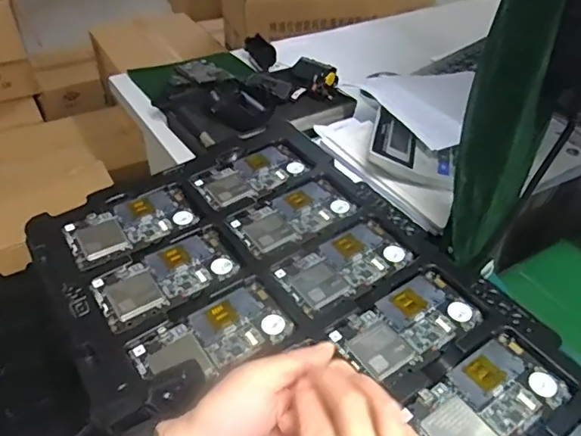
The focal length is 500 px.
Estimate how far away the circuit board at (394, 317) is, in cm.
42.6
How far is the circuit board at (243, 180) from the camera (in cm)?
57.0
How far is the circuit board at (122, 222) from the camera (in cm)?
51.3
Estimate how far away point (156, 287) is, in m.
0.460
